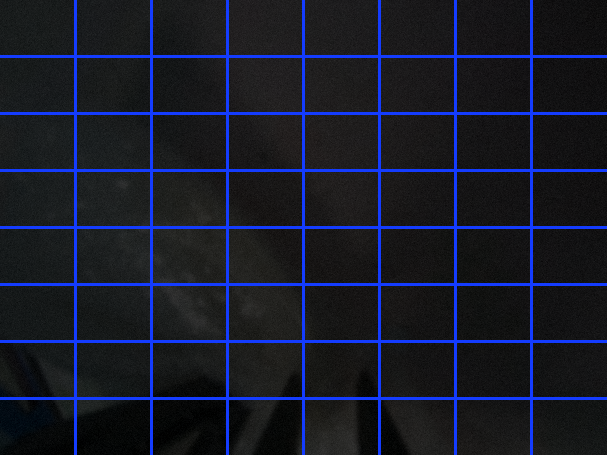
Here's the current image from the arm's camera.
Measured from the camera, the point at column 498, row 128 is 5.8 cm away.
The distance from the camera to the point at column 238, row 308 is 9.6 cm.
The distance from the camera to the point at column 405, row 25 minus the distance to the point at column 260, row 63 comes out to -2.0 cm.
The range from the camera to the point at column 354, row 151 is 7.6 cm.
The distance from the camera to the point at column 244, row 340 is 9.9 cm.
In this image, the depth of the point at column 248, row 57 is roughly 8.4 cm.
